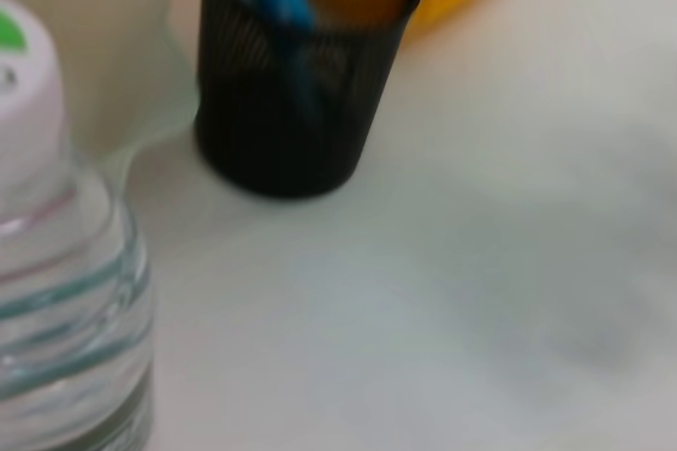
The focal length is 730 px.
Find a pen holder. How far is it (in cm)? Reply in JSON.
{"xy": [302, 77], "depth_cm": 27.4}
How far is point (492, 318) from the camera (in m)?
0.318
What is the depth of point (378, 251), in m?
0.325
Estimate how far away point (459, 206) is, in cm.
35.2
